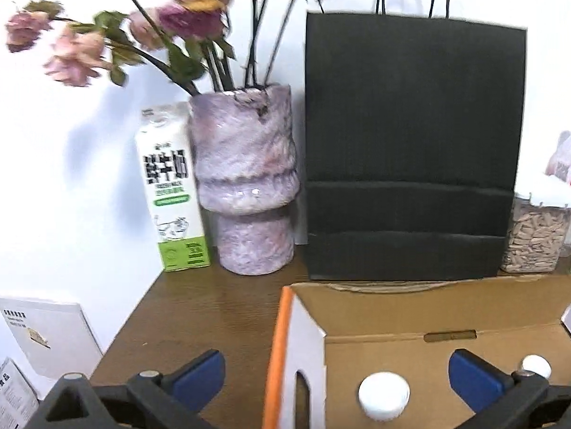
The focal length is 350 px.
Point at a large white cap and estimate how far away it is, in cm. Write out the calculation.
Pixel: (383, 391)
Endpoints: (358, 396), (409, 396)
Size in pixels = 409 - 358 = 51 px
Physical size ~ 4.2 cm
Depth = focal length * physical size / size in pixels = 350 * 4.2 / 51 = 28.8 cm
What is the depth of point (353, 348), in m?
0.344
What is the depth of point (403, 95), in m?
0.355
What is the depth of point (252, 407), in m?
0.287
